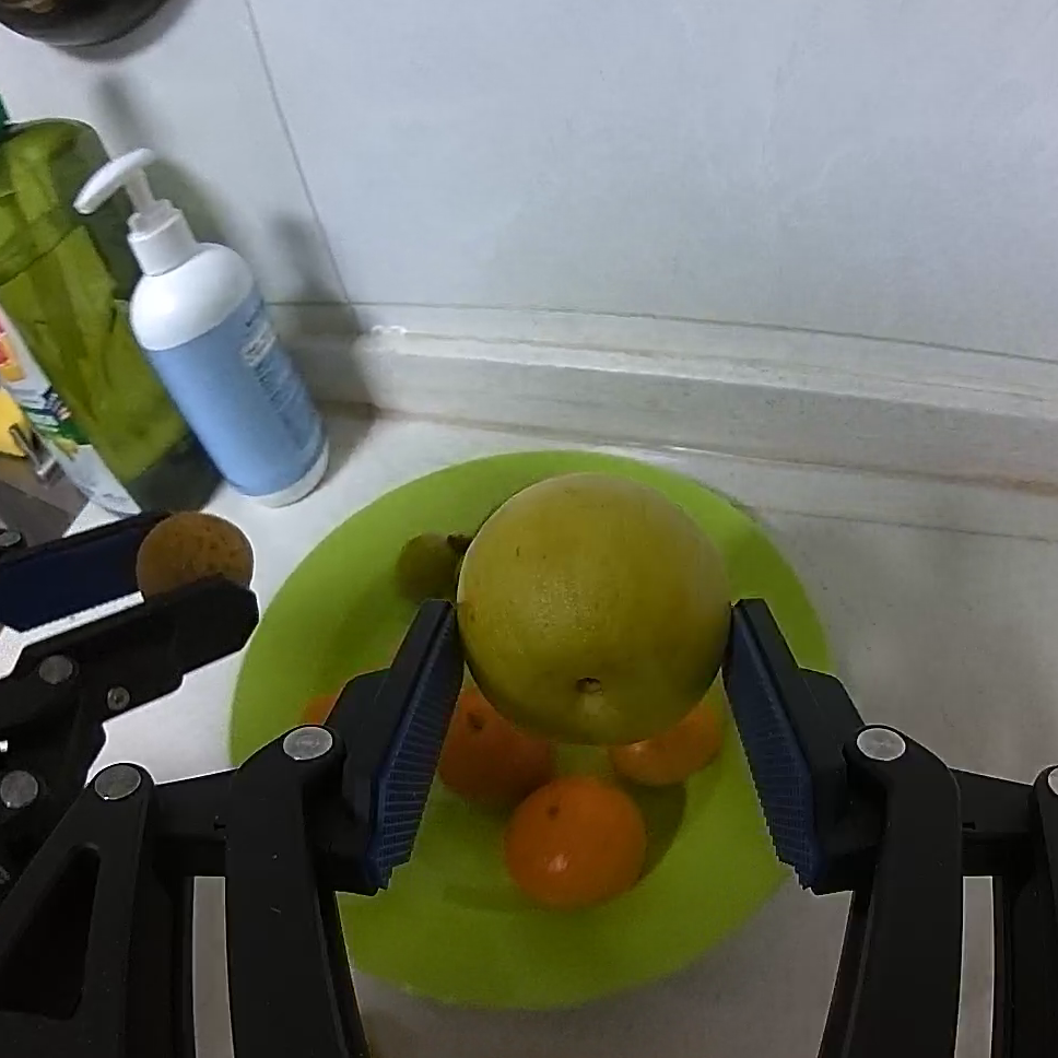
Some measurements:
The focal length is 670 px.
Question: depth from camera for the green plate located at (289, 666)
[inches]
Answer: 9.4

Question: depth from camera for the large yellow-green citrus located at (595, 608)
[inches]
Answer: 4.0

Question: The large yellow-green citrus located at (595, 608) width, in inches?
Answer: 1.9

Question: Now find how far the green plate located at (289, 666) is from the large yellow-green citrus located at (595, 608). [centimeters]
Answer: 19.3

